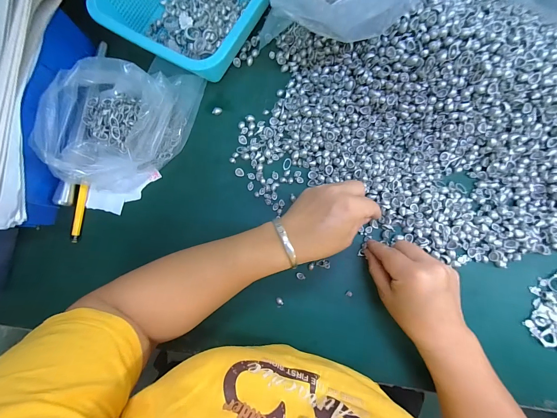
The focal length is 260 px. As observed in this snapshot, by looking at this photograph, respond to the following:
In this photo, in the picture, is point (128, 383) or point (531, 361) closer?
point (128, 383)

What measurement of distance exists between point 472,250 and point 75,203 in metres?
0.516

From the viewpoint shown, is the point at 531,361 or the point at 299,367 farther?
the point at 531,361

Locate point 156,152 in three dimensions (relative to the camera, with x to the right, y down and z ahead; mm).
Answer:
(-163, -75, 347)

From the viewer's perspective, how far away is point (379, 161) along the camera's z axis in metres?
0.338

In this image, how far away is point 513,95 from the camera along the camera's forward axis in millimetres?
298

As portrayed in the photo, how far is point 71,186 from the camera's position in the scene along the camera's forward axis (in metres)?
0.344

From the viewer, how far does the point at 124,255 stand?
411mm

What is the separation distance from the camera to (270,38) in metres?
0.372

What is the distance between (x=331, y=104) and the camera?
33.7 centimetres

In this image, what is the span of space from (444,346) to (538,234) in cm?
20.0

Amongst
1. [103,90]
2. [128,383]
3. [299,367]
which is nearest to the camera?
[128,383]

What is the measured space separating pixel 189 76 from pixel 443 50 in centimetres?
32.2

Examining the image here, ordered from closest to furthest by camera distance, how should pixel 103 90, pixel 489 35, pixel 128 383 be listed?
1. pixel 128 383
2. pixel 489 35
3. pixel 103 90

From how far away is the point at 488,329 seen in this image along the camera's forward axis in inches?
12.06

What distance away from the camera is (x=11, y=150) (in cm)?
26.2

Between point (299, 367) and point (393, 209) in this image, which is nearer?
point (299, 367)

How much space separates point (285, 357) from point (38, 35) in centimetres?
42.1

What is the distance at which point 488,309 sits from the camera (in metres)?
0.311

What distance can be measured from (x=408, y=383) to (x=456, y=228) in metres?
0.194

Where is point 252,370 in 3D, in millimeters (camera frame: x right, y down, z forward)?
(-21, 132, 213)

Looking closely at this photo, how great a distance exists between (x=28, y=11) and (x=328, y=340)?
1.578 feet

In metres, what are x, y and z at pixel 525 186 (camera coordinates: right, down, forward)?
(0.308, -0.028, 0.325)
